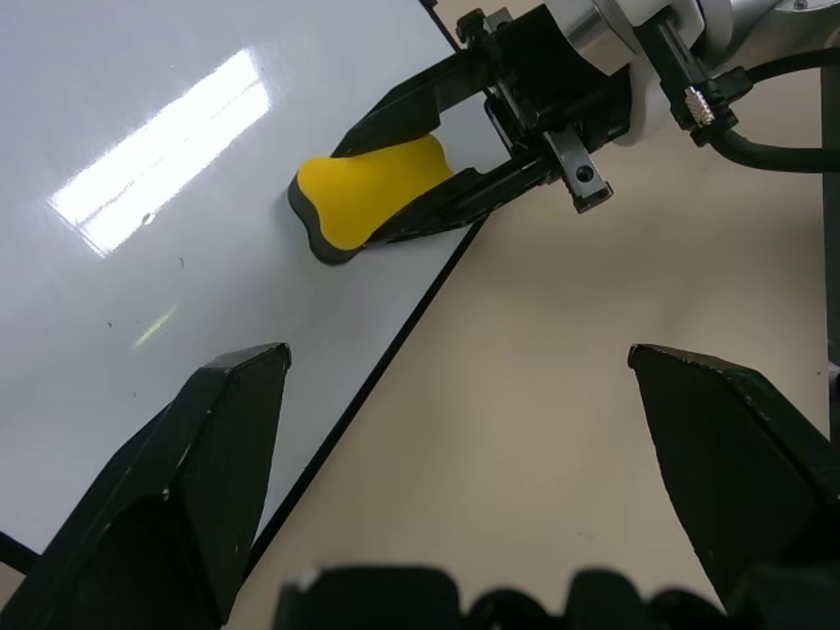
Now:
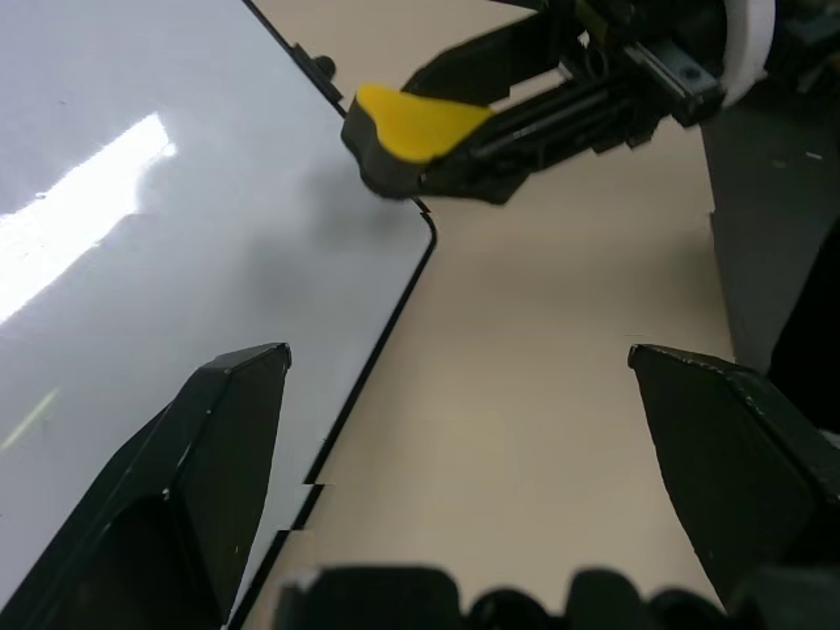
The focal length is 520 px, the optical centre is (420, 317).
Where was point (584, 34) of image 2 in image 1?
moved
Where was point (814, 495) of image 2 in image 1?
on the gripper
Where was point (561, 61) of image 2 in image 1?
moved
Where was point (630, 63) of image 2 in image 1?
moved
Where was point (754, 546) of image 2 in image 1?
on the gripper
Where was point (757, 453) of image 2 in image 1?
on the gripper
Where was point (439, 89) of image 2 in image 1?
moved
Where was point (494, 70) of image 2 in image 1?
moved
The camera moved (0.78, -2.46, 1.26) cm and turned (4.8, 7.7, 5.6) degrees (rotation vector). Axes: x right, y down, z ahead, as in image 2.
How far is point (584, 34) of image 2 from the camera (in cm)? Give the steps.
Same point in image 1: it moved, so can't triangulate
Estimated depth ≈ 17.8 cm
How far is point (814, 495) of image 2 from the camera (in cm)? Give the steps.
Same point in image 1: it moves with the camera, so can't triangulate
Estimated depth ≈ 5.9 cm
